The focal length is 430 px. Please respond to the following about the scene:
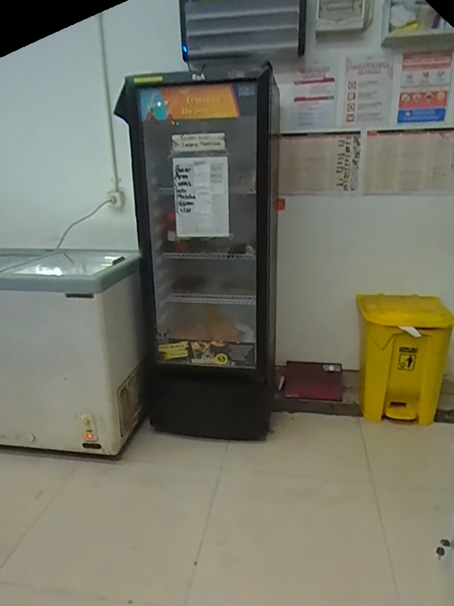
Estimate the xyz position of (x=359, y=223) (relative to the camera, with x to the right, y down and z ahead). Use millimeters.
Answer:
(671, -406, 2171)

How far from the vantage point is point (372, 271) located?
229.4 centimetres

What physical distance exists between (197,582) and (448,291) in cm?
184.2

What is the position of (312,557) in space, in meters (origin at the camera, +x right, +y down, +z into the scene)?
(0.269, 0.803, 1.350)

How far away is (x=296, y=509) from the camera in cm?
156.0

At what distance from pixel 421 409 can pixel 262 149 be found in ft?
4.697

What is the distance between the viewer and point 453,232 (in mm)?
2145

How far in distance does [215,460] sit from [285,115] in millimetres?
1616

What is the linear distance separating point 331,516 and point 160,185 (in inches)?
55.36

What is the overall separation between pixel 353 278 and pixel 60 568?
1.835m

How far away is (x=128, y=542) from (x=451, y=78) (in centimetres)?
221.3

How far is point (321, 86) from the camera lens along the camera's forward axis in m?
1.936

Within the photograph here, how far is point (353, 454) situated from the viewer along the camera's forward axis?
185.3cm

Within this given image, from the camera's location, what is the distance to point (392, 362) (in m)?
2.001

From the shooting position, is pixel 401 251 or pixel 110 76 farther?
pixel 401 251

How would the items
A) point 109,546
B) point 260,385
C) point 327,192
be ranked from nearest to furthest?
point 109,546 < point 260,385 < point 327,192

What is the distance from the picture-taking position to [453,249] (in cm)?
218.3

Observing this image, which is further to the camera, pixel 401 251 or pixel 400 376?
pixel 401 251

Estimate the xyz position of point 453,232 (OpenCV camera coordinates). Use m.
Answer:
(1.138, -0.352, 2.145)

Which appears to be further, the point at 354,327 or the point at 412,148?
the point at 354,327

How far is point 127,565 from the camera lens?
135.6 centimetres

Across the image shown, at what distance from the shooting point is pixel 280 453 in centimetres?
188.7

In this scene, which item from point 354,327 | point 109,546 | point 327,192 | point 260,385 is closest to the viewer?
point 109,546
